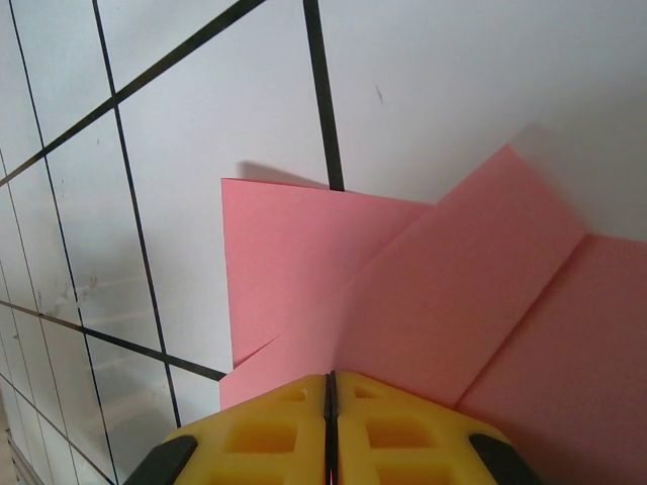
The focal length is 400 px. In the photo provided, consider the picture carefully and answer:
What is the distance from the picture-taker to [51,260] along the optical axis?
24.4cm

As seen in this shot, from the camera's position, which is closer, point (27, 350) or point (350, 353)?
point (350, 353)

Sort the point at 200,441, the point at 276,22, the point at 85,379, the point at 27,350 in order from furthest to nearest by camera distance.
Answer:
the point at 27,350 > the point at 85,379 > the point at 276,22 > the point at 200,441

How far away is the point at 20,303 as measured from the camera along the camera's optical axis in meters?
0.33

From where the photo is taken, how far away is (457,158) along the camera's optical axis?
6.7 cm

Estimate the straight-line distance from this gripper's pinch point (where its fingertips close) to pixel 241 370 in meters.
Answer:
0.04

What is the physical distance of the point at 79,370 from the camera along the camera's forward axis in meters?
0.25

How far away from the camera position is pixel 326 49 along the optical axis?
8.0 centimetres

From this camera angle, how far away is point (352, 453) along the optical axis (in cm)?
5.8

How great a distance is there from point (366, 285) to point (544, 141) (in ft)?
0.14

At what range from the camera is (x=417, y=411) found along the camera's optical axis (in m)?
0.07

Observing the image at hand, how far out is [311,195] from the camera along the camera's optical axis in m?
0.09

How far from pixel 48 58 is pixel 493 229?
0.21m

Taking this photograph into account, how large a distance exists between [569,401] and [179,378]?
0.436 ft

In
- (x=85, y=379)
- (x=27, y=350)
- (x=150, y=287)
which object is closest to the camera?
(x=150, y=287)

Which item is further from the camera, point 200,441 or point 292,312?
point 292,312

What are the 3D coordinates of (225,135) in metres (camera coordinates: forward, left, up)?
(0.107, 0.026, 0.030)

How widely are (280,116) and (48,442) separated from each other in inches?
16.60

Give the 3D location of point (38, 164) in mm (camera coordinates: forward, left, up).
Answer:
(225, 162, 47)

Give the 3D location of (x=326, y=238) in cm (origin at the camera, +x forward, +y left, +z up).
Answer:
(9.1, -0.1, 0.2)

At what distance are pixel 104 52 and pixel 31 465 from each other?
50.9 centimetres

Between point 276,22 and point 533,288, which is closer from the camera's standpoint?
point 533,288

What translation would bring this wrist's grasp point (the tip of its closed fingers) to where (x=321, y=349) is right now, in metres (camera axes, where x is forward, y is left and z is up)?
(0.004, 0.002, 0.009)

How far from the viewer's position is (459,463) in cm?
5.5

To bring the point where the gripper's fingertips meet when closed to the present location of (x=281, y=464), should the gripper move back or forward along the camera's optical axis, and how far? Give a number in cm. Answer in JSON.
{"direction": "back", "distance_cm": 3.6}

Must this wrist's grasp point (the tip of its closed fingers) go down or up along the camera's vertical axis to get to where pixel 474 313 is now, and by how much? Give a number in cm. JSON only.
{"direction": "up", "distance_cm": 2.3}

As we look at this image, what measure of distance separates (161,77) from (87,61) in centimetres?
5.9
